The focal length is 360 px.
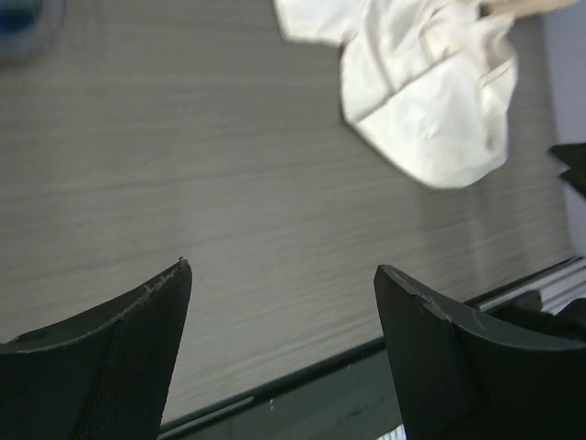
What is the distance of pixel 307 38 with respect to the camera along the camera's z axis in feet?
1.416

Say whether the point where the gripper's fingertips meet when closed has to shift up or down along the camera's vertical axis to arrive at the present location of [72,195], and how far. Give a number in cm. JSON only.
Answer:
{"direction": "up", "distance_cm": 4.1}

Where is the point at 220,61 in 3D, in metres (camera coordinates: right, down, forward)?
(-0.078, -0.170, 0.380)

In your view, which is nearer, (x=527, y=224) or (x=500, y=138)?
(x=500, y=138)

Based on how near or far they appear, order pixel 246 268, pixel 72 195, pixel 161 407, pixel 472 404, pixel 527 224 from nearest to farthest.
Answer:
pixel 472 404 < pixel 161 407 < pixel 72 195 < pixel 246 268 < pixel 527 224

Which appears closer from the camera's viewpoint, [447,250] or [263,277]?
[263,277]

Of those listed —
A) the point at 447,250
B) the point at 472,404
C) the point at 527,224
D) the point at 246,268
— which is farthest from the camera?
the point at 527,224

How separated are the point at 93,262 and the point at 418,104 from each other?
0.456m

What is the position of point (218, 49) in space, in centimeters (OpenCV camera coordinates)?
(-8.0, -18.4, 38.0)

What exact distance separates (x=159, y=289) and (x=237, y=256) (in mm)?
273

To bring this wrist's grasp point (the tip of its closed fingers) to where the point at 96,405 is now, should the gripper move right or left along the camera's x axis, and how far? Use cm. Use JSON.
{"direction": "left", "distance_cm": 3.7}

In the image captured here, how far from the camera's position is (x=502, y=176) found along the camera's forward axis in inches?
23.95

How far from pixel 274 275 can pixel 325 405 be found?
17.0 cm

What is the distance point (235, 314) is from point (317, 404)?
0.494ft

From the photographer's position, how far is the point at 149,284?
0.112 m

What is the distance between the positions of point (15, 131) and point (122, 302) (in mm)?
287

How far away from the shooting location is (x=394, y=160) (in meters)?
0.488

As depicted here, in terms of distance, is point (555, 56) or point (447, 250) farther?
point (555, 56)

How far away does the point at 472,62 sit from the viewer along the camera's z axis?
0.566 meters

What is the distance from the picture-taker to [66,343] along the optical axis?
0.066m

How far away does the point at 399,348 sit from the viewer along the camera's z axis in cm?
11.4

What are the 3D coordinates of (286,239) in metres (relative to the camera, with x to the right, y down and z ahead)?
(-0.009, 0.020, 0.408)

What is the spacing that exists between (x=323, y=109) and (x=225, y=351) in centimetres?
30.0

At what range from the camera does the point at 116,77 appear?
0.332 meters

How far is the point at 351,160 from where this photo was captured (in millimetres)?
456

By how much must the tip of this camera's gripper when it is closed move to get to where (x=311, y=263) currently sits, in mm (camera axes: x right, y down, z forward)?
(24, 30, 273)

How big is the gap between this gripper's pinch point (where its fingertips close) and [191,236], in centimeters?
23.1
